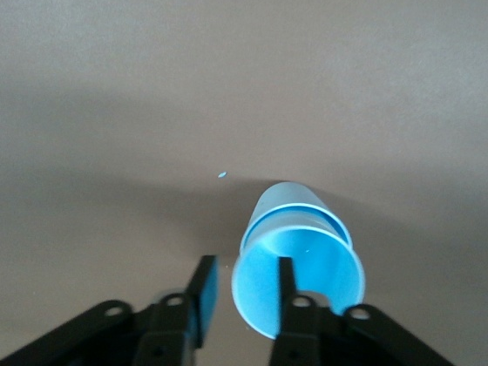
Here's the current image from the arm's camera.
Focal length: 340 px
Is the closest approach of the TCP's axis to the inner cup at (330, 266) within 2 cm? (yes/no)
No.
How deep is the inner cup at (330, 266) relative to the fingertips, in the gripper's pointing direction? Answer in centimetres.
6.2
